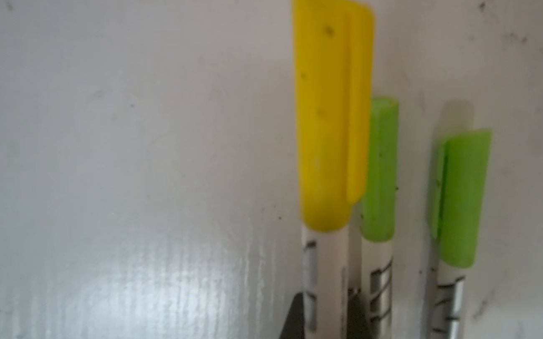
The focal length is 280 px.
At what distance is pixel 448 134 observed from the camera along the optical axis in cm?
8.5

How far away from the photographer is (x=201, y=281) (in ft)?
0.337

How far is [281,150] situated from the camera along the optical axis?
0.303 feet

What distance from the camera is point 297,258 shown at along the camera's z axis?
0.324 ft

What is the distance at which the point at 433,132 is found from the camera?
0.086 meters

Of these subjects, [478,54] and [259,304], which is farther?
[259,304]

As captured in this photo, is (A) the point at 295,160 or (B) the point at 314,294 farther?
(A) the point at 295,160

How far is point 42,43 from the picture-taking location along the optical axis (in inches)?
3.69

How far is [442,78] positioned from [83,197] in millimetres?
120

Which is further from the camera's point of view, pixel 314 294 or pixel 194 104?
pixel 194 104

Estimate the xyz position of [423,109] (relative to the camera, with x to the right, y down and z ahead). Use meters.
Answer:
(0.051, -0.019, 0.085)

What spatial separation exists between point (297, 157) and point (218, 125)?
27 millimetres

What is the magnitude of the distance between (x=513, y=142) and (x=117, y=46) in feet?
0.429

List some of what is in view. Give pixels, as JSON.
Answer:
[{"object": "yellow-capped pen", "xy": [325, 165]}]

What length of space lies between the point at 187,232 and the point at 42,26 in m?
0.070

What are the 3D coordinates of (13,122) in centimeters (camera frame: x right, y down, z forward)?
(-7.5, -1.4, 9.9)

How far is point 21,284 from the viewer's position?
4.23 inches

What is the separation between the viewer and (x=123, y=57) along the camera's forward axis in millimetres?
92
